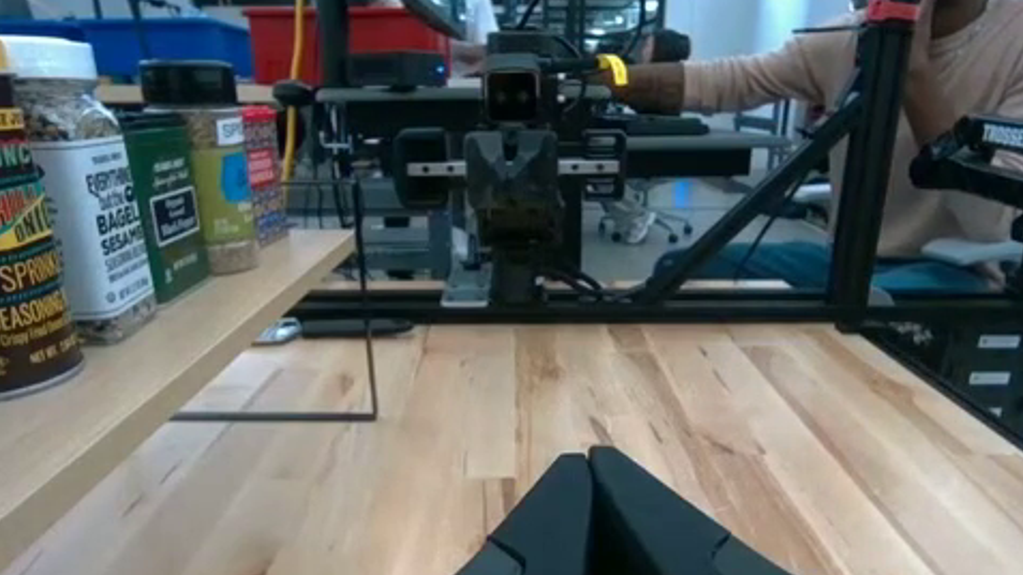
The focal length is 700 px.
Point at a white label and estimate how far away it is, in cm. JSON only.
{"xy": [89, 185], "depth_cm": 25.1}
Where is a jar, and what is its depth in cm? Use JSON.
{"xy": [69, 121], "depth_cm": 24.4}
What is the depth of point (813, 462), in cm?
48.9
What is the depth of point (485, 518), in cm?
42.5
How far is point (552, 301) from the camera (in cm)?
80.1
